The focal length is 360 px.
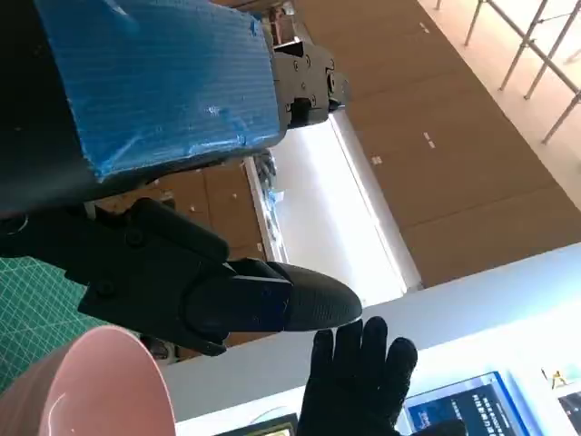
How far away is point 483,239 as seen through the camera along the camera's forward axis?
181.9 centimetres

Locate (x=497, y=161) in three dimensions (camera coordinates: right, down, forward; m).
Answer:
(1.177, -0.334, 1.993)

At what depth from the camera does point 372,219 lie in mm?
2064

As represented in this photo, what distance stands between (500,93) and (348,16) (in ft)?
4.115

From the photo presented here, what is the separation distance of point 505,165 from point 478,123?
32.0 cm

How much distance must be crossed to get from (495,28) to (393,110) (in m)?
1.326

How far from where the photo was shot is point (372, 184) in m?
2.123

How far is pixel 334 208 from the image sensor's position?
2194 mm

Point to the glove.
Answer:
(359, 377)

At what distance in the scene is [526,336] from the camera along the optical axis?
40.02 inches

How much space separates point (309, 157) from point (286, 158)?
151 mm

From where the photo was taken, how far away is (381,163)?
211.2 centimetres

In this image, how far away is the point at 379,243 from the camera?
2.052 m

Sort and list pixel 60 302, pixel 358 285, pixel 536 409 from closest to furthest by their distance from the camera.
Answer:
1. pixel 60 302
2. pixel 536 409
3. pixel 358 285

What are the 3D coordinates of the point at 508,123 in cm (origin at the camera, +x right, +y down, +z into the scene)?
(129.9, -57.0, 208.7)

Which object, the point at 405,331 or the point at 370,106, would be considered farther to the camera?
the point at 370,106

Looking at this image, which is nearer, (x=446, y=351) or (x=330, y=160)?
(x=446, y=351)

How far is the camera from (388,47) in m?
2.479
